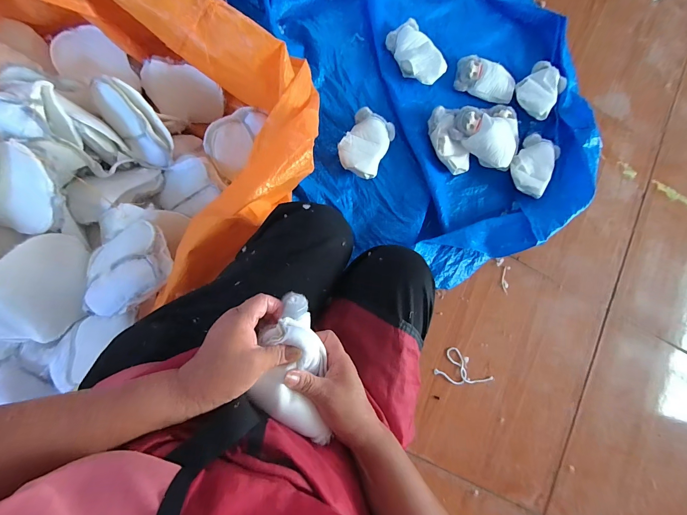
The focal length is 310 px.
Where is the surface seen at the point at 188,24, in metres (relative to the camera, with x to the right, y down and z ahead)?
(-0.281, -0.422, 0.555)

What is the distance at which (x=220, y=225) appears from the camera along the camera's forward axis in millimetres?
499

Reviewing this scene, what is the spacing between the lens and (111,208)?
0.568 m

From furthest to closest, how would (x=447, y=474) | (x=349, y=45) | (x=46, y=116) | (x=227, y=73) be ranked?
(x=349, y=45) → (x=447, y=474) → (x=227, y=73) → (x=46, y=116)

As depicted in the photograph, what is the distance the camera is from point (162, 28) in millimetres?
556

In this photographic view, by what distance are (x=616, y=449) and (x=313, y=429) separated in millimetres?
978

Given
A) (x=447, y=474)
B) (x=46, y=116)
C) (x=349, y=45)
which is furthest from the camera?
(x=349, y=45)

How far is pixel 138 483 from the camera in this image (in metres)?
0.197

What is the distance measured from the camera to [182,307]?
0.399 meters

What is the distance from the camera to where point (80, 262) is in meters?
0.522

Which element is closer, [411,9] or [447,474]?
[447,474]

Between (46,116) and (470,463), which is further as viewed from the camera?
(470,463)

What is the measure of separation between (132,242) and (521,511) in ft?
3.615

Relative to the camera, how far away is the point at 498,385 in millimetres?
831

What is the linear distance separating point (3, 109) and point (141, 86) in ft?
0.985

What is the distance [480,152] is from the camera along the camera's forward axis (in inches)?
32.72

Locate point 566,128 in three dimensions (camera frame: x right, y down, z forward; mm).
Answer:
(636, -369, 877)

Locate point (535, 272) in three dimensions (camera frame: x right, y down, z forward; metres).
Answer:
(0.554, 0.043, 0.885)

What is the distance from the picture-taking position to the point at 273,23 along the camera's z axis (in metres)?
0.807

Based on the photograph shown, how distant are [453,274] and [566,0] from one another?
1007 millimetres

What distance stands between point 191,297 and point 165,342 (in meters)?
0.068

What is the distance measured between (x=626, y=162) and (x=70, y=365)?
1.458 m

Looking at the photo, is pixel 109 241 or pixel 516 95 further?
pixel 516 95
